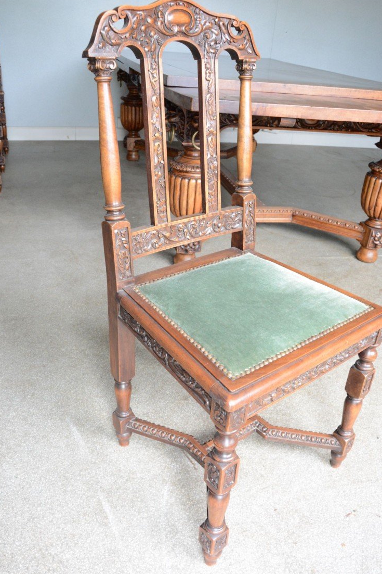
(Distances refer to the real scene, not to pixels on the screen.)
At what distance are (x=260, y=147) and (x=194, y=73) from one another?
122 inches

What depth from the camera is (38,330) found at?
177 cm

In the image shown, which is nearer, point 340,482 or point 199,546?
point 199,546

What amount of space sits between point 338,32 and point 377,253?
362 centimetres

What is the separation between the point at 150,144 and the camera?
1.08 metres

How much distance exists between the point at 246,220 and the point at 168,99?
0.87 m

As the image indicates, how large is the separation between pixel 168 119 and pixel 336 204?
5.92 feet

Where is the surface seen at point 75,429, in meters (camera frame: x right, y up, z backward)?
(-0.35, -0.43, -1.35)

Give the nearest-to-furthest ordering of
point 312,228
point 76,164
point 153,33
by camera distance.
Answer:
point 153,33 → point 312,228 → point 76,164

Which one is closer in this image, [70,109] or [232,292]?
[232,292]

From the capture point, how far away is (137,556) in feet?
3.33

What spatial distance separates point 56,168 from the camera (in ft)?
12.4

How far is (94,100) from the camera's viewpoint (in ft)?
15.0

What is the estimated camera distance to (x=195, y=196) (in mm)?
2081

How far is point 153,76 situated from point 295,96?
1347mm

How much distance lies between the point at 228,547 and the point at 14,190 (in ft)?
9.38

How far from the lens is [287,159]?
15.4 ft

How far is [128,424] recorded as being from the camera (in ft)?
4.13

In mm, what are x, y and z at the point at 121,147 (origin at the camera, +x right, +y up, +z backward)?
(-698, 1406, -4577)

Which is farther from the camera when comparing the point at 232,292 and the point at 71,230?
the point at 71,230

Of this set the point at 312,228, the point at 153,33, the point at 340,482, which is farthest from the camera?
the point at 312,228

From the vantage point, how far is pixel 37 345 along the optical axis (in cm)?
169

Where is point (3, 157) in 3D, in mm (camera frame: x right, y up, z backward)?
(-1539, 1063, -3720)
